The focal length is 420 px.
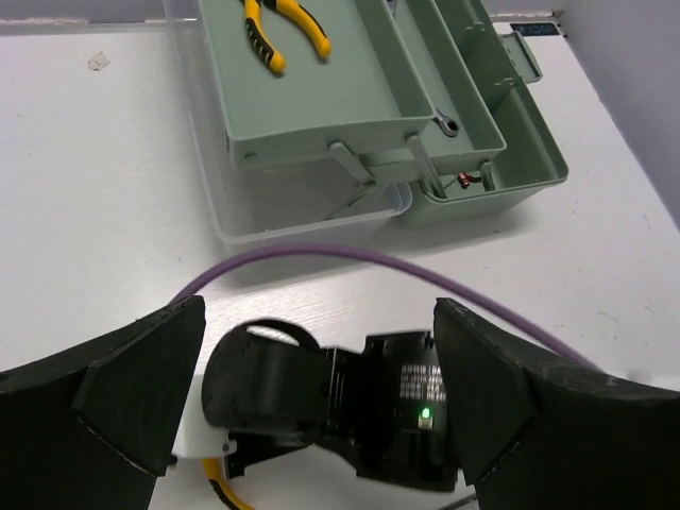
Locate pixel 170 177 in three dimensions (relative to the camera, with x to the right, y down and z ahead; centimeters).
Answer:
(-20.2, -10.1, 51.9)

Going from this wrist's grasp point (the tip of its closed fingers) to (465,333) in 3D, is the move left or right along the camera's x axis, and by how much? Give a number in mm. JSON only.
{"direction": "right", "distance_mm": 42}

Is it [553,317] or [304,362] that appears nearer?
[304,362]

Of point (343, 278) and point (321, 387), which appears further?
point (343, 278)

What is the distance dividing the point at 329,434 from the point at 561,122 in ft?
2.333

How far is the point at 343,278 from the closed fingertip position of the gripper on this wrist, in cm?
37.4

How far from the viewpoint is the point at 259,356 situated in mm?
220

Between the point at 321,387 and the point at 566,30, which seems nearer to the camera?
the point at 321,387

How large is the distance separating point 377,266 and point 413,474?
13.39 inches

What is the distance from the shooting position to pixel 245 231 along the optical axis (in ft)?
1.694

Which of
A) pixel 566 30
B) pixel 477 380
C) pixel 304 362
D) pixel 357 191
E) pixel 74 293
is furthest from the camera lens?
pixel 566 30

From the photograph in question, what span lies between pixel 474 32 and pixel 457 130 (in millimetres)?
235

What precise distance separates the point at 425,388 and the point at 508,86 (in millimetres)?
509

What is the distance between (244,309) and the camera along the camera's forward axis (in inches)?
18.96

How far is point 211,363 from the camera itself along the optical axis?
0.250 meters

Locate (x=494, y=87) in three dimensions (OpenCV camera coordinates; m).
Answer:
(0.231, -0.243, 0.588)

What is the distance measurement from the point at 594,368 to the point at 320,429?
487 millimetres

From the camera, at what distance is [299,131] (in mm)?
305

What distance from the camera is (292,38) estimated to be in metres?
0.386

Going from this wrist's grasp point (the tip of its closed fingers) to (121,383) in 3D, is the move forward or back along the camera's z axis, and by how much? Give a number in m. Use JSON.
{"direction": "back", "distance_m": 0.056}

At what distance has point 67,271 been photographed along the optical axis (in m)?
0.454

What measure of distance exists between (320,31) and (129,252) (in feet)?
1.032

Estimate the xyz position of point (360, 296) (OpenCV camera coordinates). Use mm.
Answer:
(36, 47, 518)

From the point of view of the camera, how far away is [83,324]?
0.439 meters

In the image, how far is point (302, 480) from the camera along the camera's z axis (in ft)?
1.414

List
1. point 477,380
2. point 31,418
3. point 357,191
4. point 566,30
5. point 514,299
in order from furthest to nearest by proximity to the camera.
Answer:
point 566,30, point 514,299, point 357,191, point 477,380, point 31,418

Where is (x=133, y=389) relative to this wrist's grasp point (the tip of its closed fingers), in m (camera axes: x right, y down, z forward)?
(-0.042, 0.014, -0.051)
